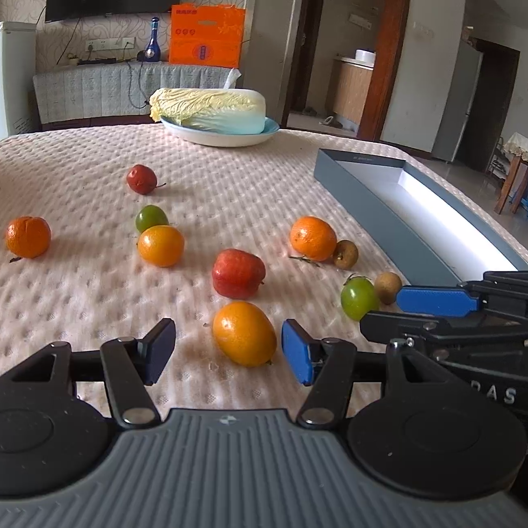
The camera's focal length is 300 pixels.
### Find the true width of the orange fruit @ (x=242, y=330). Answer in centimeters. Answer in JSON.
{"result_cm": 3.1}

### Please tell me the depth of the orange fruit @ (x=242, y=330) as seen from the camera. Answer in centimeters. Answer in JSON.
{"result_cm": 15.6}

